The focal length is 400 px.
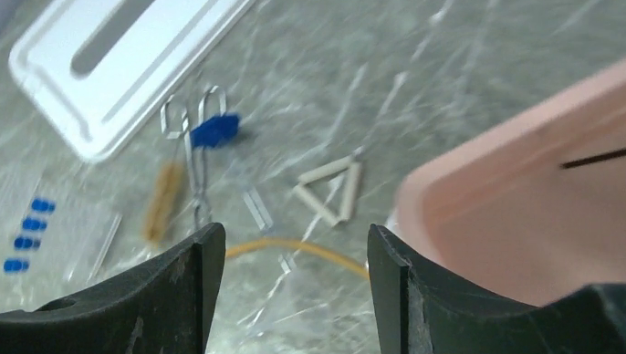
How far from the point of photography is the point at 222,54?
1.460 feet

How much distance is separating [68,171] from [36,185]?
46 millimetres

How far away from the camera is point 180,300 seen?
0.331ft

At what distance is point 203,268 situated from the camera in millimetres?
123

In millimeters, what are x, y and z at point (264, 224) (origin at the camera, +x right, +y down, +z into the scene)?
(-49, 48, 396)

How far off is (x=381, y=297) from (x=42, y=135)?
0.513 meters

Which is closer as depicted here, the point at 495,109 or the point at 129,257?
the point at 495,109

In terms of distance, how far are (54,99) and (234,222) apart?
278mm

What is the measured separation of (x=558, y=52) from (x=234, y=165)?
0.331m

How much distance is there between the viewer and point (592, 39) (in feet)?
1.188

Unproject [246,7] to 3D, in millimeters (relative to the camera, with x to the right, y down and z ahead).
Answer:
(-74, -190, 445)

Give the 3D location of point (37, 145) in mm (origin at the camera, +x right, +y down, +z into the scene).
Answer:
(-337, -38, 478)

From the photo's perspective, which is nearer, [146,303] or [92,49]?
[146,303]

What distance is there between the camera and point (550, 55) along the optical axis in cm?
36.8

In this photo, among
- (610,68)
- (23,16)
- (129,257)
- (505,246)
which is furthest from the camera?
(23,16)

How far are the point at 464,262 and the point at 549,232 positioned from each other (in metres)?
0.076

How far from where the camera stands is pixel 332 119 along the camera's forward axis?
402mm

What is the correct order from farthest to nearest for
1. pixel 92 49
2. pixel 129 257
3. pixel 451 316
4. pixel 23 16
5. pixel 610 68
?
pixel 23 16, pixel 92 49, pixel 129 257, pixel 610 68, pixel 451 316

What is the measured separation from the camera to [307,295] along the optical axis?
1.228ft

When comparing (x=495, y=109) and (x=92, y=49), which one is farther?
(x=92, y=49)

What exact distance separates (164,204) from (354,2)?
29.5 cm

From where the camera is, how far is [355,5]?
1.378ft

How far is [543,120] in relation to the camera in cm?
22.0
